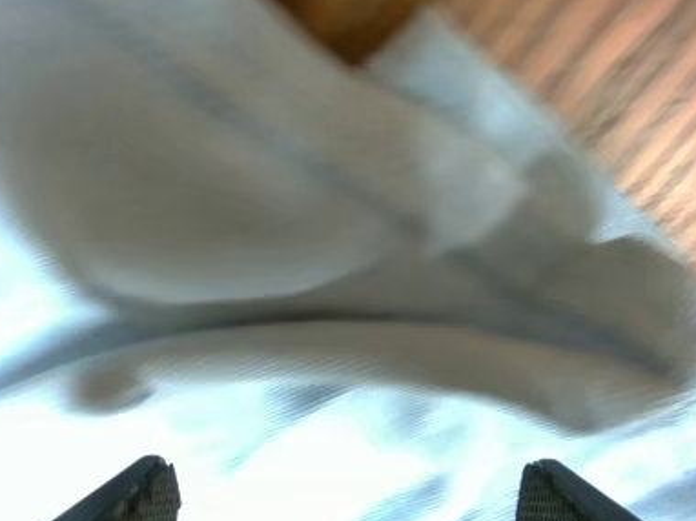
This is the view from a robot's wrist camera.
If I wanted my jaws lined up with the cloth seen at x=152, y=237, how far would I slide sideways? No need to be exact. Answer: Maybe 3 cm left.
